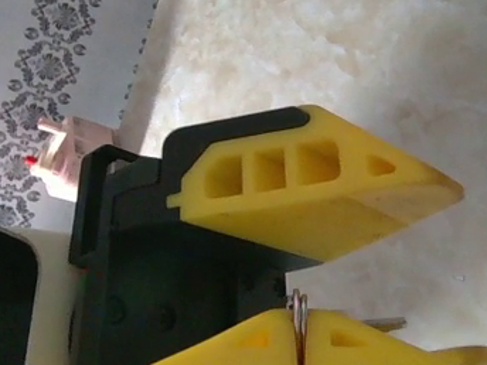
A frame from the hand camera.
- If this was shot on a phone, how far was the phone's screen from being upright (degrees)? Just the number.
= 41
